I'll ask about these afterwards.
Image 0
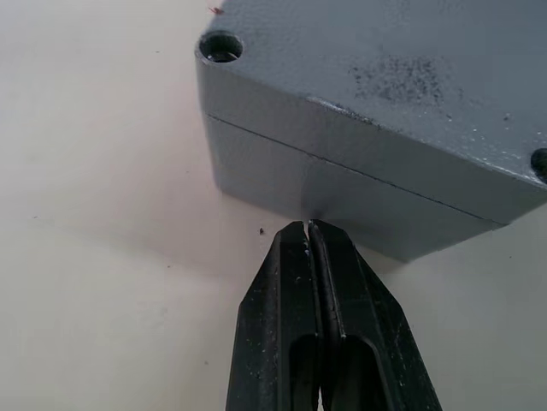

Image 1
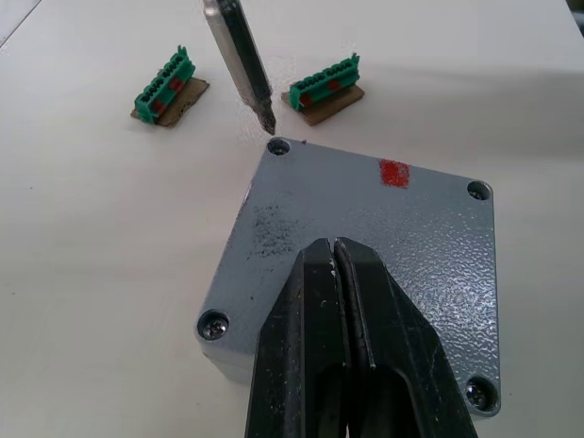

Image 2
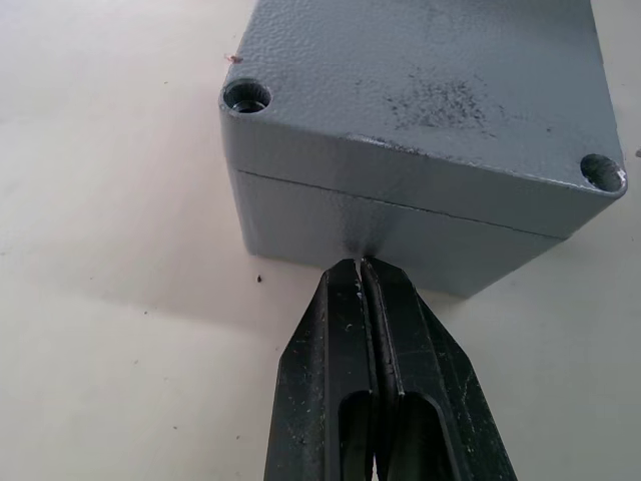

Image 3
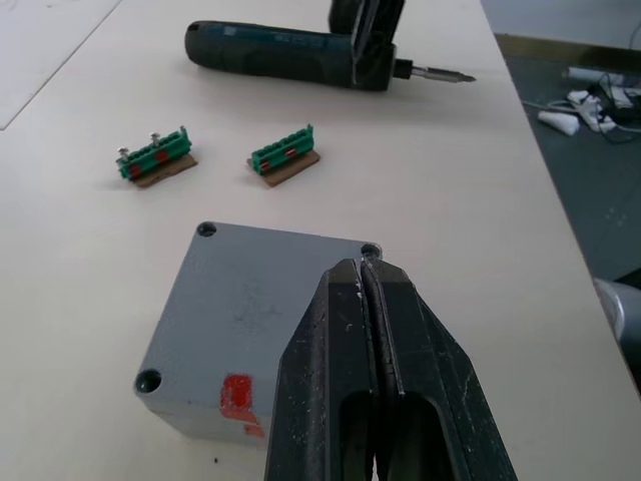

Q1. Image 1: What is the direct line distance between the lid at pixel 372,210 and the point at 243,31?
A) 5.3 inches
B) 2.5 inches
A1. B

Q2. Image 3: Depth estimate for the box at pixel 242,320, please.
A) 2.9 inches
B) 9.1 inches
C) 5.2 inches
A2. C

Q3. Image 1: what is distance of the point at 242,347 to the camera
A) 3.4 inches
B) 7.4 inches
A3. A

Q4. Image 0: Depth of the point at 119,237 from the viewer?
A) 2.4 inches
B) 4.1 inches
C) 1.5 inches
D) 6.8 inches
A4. B

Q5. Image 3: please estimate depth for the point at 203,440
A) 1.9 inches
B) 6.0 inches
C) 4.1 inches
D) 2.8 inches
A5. B

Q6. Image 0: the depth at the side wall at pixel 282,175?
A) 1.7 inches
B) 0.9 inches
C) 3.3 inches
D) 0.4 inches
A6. C

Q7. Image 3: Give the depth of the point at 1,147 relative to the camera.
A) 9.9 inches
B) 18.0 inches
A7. A

